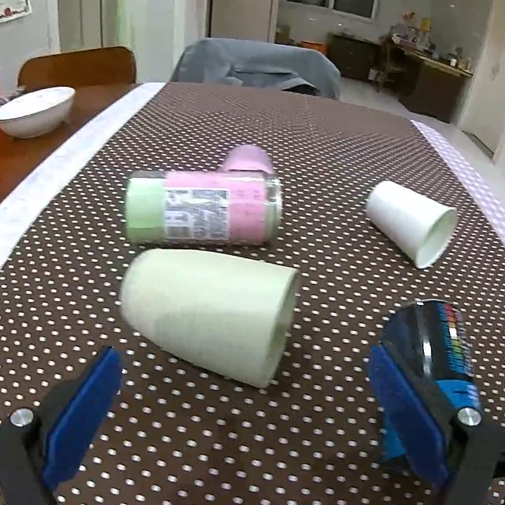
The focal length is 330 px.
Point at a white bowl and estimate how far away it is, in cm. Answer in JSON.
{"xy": [34, 113], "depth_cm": 43.8}
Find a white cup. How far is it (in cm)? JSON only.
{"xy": [416, 223], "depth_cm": 29.0}
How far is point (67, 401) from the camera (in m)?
0.077
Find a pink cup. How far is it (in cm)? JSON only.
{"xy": [247, 157], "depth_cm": 33.7}
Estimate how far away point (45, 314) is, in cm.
23.7
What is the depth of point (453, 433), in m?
0.064
